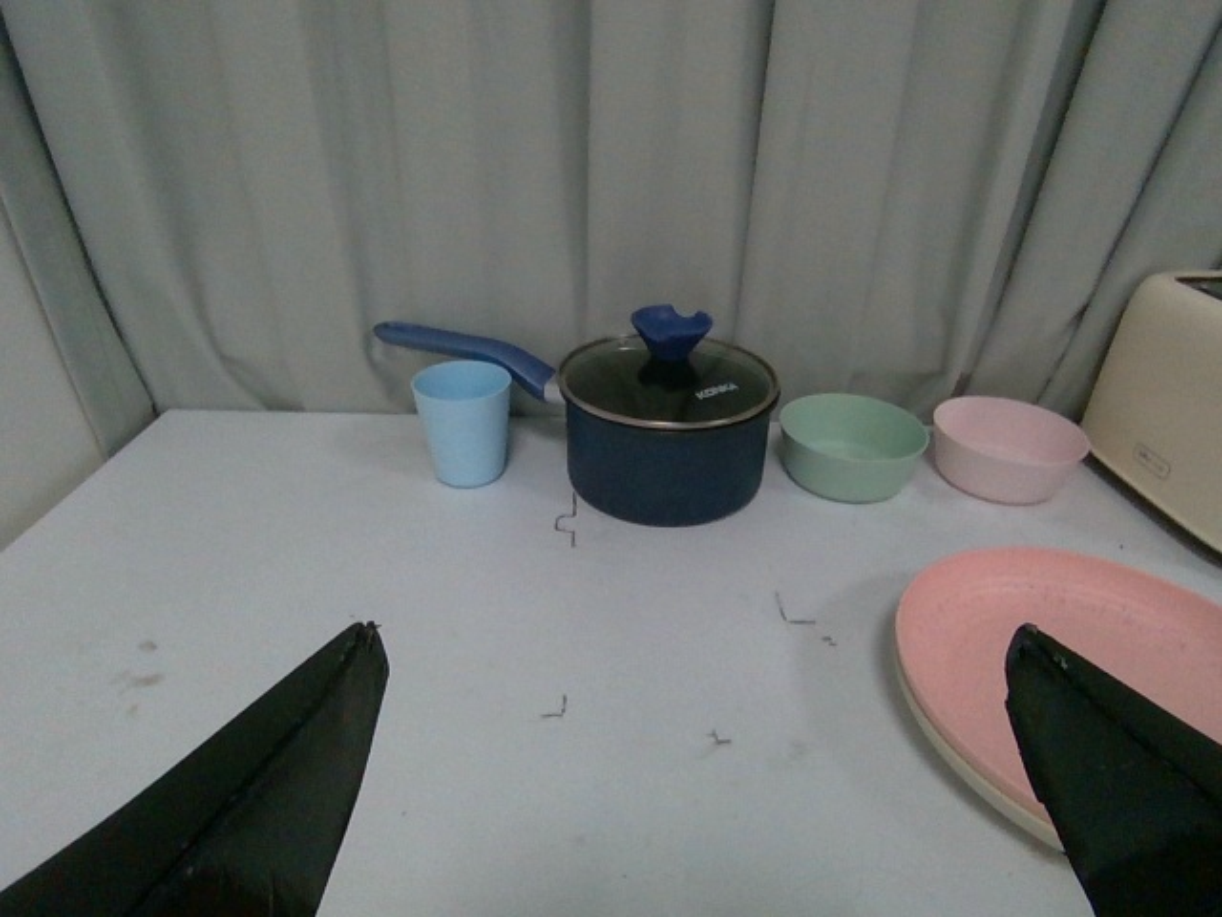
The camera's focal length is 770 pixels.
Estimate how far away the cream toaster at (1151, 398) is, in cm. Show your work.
Actual span ≈ 18.2 cm
Edges: (1151, 276), (1151, 503)
Span in the image = 503 - 276 = 227 px
Depth = focal length · actual span / span in the image = 770 · 18.2 / 227 = 61.7 cm
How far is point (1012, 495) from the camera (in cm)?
60.6
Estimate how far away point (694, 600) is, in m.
0.506
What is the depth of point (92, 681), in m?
0.441
